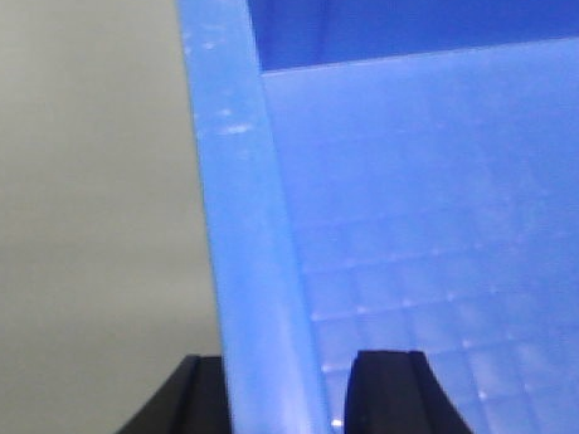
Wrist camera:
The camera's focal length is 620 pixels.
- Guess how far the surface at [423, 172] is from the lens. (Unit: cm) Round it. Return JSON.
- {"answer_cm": 30}
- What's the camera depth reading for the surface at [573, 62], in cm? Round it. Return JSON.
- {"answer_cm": 33}
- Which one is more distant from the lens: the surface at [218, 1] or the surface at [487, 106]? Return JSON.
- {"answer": "surface at [487, 106]"}
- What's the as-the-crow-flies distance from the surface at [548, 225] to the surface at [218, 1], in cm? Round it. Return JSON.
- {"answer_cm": 21}
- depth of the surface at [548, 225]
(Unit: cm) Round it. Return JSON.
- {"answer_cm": 29}
